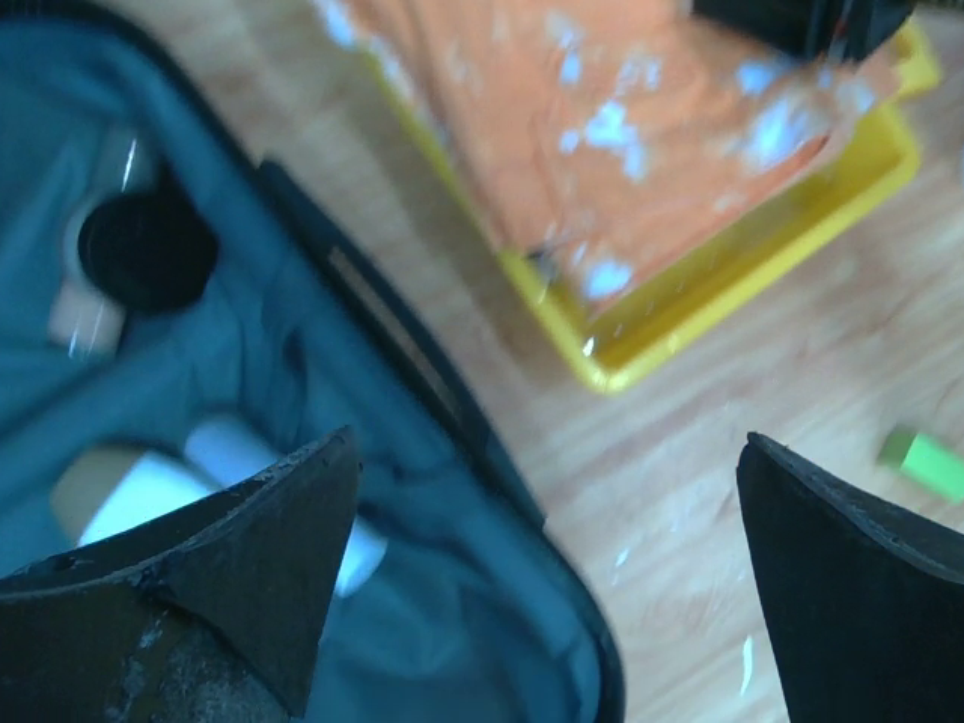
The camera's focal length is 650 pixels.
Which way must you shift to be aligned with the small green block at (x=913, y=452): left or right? Right
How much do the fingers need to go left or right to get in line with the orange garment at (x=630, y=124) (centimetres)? Right 3.8cm
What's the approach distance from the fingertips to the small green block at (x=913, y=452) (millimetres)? About 136mm
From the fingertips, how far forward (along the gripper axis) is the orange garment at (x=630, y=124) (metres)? About 0.221m
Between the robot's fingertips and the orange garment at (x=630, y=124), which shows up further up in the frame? The orange garment at (x=630, y=124)
